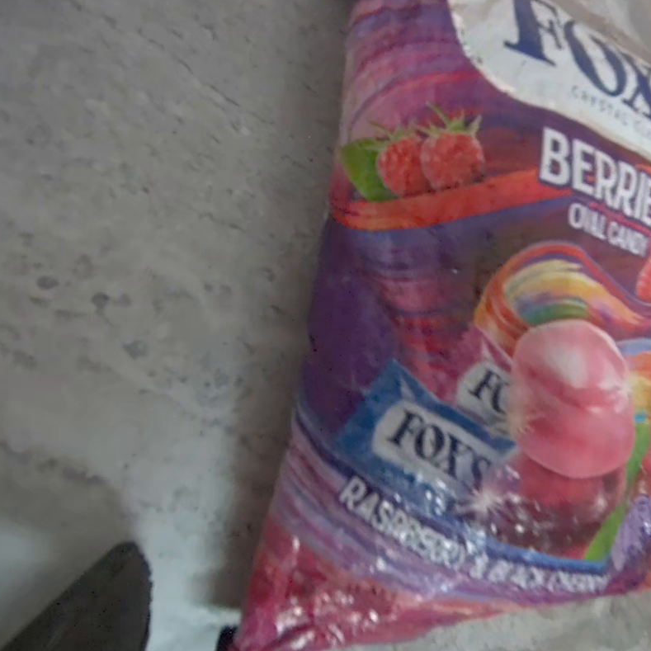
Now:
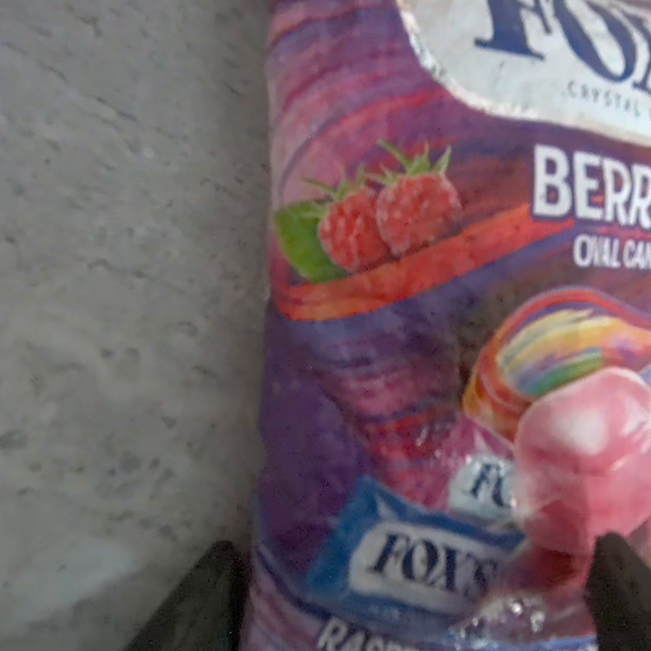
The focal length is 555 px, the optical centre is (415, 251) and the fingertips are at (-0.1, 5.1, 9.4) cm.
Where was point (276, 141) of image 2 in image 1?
[349, 94]
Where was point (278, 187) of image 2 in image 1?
[347, 128]
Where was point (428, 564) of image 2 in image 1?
[436, 447]
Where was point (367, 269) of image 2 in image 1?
[410, 196]
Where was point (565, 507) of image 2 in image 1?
[548, 426]
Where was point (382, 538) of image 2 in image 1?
[401, 414]
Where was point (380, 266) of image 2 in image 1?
[421, 195]
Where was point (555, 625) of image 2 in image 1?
[534, 536]
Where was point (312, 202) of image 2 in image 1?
[373, 139]
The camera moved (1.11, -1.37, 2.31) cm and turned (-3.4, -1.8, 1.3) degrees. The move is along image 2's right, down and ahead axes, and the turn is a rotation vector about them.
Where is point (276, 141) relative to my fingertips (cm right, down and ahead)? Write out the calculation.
In image 1: (349, 94)
Lens distortion: small
With the camera's turn undone = (349, 94) rotated by (3.4, 1.8, -1.3) degrees = (362, 60)
Disparity in x = 362 - 276 = 86 px
Pixels from centre = 362 - 415 = -53 px
Depth = (focal length * move right - pixels from centre * move ahead) / disparity = (555 * 1.11 - (-53) * 2.31) / 86 = (616.05 - (-122.43)) / 86 = 738.48 / 86 = 8.6 cm
Right of the camera = (x - centre x) * depth / focal length = (276 - 415) * 8.6 / 555 = -2.2 cm
Down from the camera = (y - centre y) * depth / focal length = (141 - 251) * 8.6 / 555 = -1.7 cm
Offset = (right, down, depth) - fingertips = (-2.2, -1.7, 8.6) - (-0.1, 5.1, 9.4) = (-2.1, -6.8, -0.8) cm
If I closed now, would that point be between the fingertips? no
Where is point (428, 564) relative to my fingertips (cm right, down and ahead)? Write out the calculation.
In image 1: (436, 447)
Lens distortion: small
With the camera's turn undone = (436, 447) rotated by (3.4, 1.8, -1.3) degrees = (457, 410)
Disparity in y = 410 - 564 = -154 px
Pixels from centre = 410 - 251 = 159 px
Depth = (focal length * move down - pixels from centre * move ahead) / disparity = (555 * (-1.37) - 159 * 2.31) / (-154) = (-760.35 - 367.29) / (-154) = -1127.64 / (-154) = 7.3 cm
Right of the camera ~ 0.2 cm
Down from the camera ~ 3.9 cm
Offset = (right, down, depth) - fingertips = (0.2, 3.9, 7.3) - (-0.1, 5.1, 9.4) = (0.3, -1.2, -2.1) cm
If I closed now, would that point be between the fingertips? no
